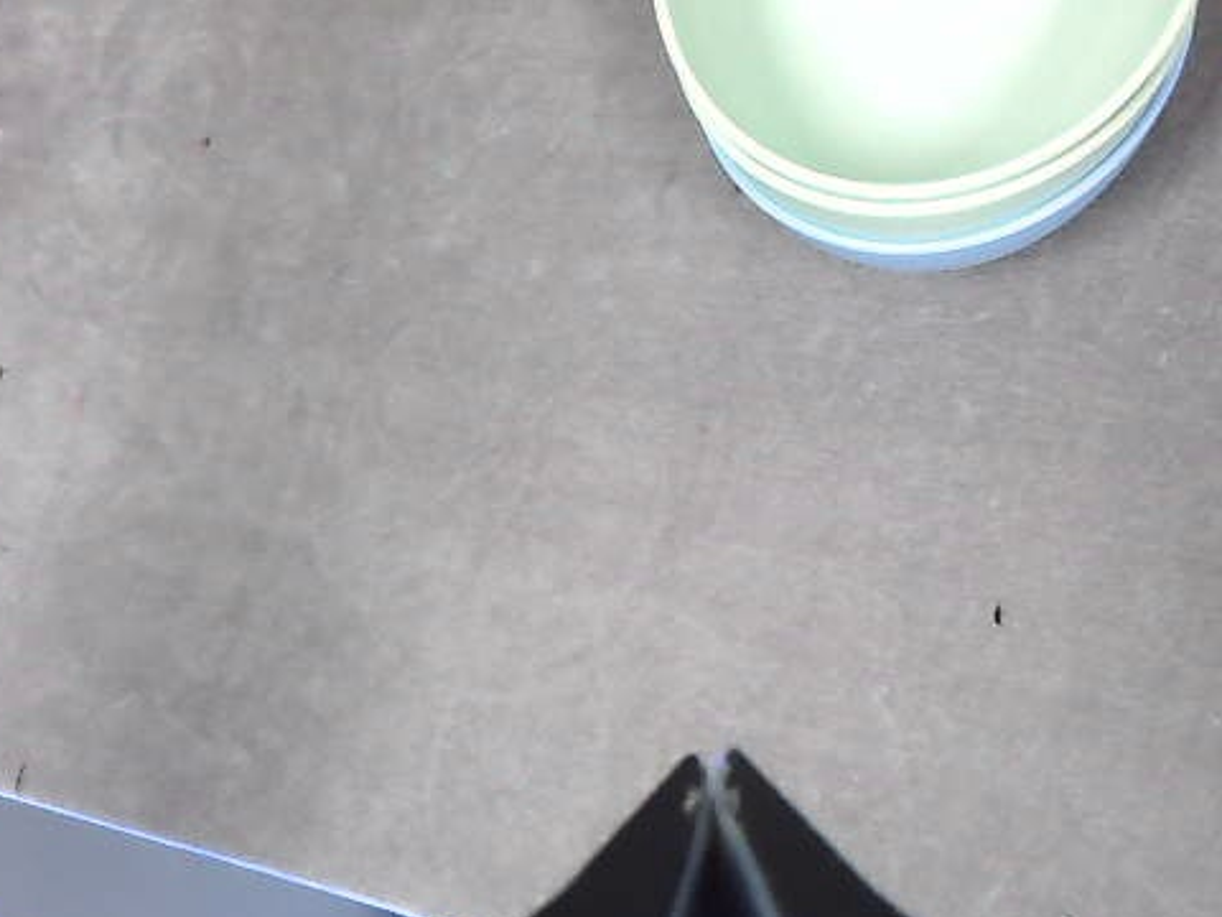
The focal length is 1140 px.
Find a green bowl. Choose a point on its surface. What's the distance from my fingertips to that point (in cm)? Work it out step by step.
Where the fingertips would meet: pixel (714, 783), depth ≈ 13.4 cm
Green bowl: pixel (902, 75), depth ≈ 36.9 cm
Ahead = object depth − fingertip depth = 36.9 − 13.4 = 23.5 cm
Right of the fingertips ≈ 6.0 cm
Down from the fingertips ≈ -18.2 cm
Total distance = √(ahead² + right² + down²) = √(23.5² + 6.0² + (-18.2)²) = 30.3 cm
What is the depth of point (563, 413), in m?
0.383
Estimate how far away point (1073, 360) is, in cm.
34.2
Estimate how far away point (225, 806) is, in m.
0.393
